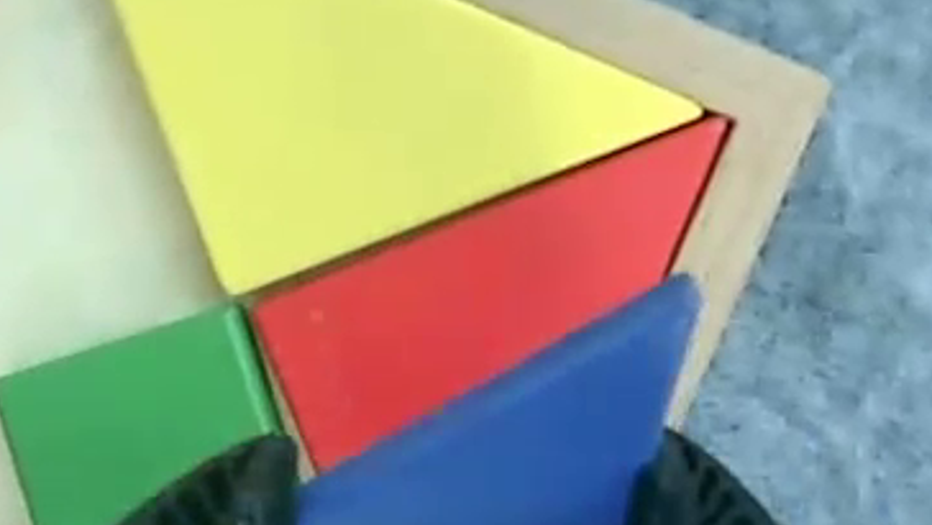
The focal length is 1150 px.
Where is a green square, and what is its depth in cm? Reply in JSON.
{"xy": [108, 423], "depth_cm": 15.4}
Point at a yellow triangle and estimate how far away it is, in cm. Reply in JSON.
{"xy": [341, 103], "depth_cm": 15.3}
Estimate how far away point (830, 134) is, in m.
0.160
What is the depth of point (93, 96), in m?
0.162
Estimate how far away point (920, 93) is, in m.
0.160
